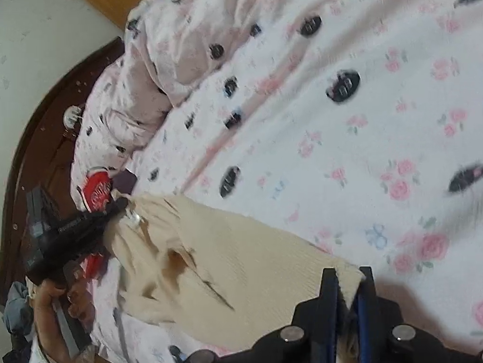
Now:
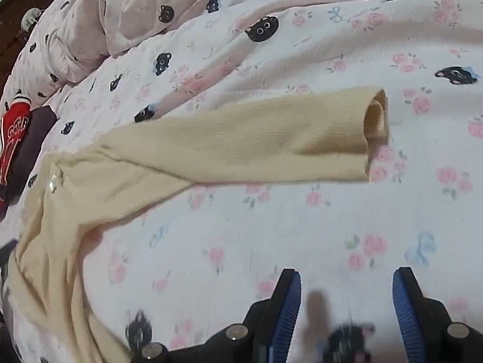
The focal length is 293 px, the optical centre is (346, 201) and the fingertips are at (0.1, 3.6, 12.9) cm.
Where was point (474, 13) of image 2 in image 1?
out of view
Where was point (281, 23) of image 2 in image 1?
[322, 17]
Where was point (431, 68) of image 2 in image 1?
[449, 3]
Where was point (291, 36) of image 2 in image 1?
[335, 22]
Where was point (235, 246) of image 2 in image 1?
[351, 161]
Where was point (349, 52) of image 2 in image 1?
[385, 16]
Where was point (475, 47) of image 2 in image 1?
out of view
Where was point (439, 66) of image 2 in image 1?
[454, 0]
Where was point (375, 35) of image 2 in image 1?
out of view
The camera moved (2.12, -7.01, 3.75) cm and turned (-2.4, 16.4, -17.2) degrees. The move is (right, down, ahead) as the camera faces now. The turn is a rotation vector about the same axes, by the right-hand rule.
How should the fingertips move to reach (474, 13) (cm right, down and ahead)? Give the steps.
Same point in image 1: out of view, so can't triangulate
Estimated depth ≈ 20.7 cm
Right of the camera ≈ 11.6 cm
Down from the camera ≈ -17.0 cm
From the fingertips = (right, down, depth) - fingertips = (11.6, -17.0, 20.7) - (0.1, 3.6, 12.9) = (11.5, -20.6, 7.8) cm
Between the fingers? no
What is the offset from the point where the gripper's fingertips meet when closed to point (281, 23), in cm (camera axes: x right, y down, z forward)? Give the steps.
Same point in image 1: (322, 17)
Lens distortion: too large to triangulate
Estimated depth ≈ 24.6 cm
Right of the camera ≈ -6.4 cm
Down from the camera ≈ -17.5 cm
From the fingertips = (right, down, depth) - fingertips = (-6.4, -17.5, 24.6) - (0.1, 3.6, 12.9) = (-6.5, -21.1, 11.7) cm
Between the fingers? no
